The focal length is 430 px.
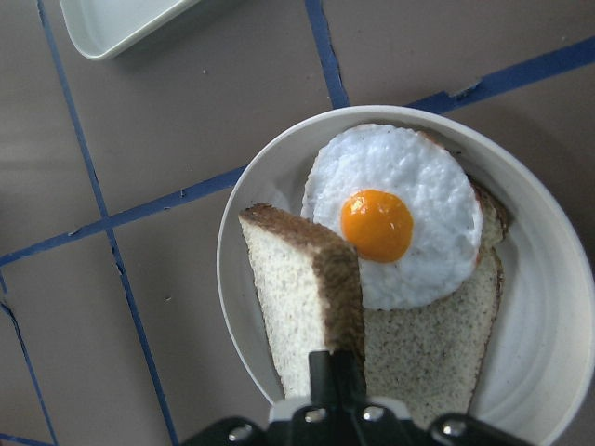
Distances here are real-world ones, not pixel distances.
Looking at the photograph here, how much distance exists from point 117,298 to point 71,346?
0.116 meters

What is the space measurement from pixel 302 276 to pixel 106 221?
0.271m

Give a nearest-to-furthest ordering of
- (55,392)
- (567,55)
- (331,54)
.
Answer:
(567,55)
(331,54)
(55,392)

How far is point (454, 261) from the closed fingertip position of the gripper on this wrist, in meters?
0.079

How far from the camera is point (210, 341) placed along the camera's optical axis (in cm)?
33.3

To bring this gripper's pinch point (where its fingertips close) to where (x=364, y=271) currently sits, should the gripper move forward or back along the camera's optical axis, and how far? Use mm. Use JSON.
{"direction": "forward", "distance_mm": 56}

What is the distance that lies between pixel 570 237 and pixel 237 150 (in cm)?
19.2

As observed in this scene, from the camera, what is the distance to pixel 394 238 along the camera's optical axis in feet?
0.660

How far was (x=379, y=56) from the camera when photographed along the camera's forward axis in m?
0.221

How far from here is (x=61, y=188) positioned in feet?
1.311

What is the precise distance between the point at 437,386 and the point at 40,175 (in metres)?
0.397

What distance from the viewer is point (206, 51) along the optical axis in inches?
10.95

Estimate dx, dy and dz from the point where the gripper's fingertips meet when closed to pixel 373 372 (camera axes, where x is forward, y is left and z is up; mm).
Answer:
(78, -29, -25)

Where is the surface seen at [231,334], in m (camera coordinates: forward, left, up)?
(0.275, 0.043, -0.071)

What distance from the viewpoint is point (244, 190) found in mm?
249

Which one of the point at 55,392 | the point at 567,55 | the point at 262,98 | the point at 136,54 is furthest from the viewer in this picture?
the point at 55,392

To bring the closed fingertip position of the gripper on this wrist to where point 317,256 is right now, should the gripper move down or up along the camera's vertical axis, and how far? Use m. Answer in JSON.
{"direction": "up", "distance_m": 0.046}

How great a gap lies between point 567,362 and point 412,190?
9.9 cm

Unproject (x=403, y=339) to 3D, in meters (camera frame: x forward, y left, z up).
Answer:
(0.224, -0.054, -0.060)

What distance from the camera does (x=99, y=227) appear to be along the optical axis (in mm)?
379

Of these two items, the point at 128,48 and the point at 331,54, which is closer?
the point at 331,54

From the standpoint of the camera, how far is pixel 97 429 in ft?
1.504

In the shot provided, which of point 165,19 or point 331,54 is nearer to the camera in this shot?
point 331,54

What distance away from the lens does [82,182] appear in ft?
1.249

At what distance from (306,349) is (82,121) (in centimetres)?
30.1

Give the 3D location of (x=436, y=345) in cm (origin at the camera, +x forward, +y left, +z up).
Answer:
(21.5, -6.8, -6.1)

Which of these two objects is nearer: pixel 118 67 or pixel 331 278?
pixel 331 278
